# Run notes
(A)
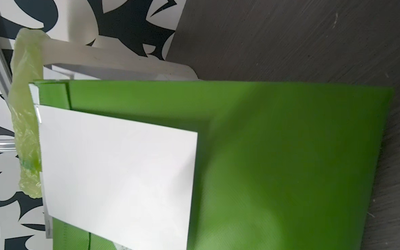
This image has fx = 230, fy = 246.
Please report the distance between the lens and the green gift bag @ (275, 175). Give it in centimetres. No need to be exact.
14

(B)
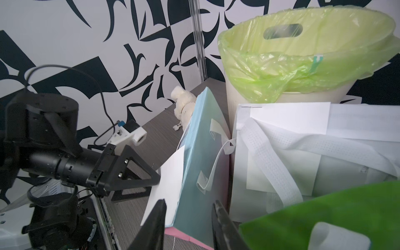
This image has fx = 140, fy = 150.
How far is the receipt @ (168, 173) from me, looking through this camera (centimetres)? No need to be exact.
21

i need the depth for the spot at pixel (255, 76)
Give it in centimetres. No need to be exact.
23

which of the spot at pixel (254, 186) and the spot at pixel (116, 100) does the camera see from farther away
spot at pixel (116, 100)

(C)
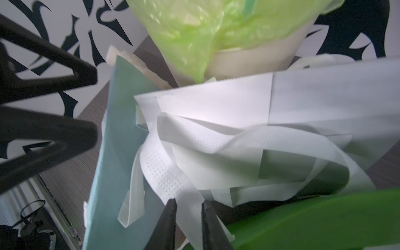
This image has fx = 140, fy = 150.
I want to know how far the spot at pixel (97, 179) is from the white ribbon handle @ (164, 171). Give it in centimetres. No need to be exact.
8

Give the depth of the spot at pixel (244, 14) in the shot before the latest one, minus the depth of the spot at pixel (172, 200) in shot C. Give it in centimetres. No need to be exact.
43

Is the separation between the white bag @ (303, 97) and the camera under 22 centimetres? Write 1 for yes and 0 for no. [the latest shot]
1

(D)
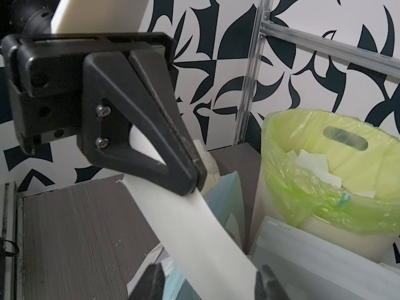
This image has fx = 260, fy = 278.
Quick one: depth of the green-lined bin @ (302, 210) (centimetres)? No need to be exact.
36

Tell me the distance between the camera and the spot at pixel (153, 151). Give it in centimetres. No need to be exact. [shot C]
11

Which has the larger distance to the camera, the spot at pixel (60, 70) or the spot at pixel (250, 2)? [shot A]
spot at pixel (250, 2)

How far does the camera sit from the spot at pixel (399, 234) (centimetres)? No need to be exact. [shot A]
17

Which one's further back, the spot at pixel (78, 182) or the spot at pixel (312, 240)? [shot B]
spot at pixel (78, 182)

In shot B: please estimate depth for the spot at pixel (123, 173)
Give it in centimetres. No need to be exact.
22

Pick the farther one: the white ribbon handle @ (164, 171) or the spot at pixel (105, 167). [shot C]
spot at pixel (105, 167)

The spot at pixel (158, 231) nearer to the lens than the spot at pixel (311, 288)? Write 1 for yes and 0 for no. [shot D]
1

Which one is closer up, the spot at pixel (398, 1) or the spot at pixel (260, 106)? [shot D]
spot at pixel (398, 1)

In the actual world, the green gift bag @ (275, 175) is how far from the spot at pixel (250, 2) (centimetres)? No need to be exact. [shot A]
27

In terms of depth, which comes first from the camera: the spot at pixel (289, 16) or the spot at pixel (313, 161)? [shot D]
spot at pixel (313, 161)

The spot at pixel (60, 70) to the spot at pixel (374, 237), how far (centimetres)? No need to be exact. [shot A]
32

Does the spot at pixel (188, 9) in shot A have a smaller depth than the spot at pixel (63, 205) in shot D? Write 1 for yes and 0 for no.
1

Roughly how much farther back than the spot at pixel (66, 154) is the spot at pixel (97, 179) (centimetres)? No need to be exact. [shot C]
5

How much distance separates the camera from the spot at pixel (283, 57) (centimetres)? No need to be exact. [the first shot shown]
28

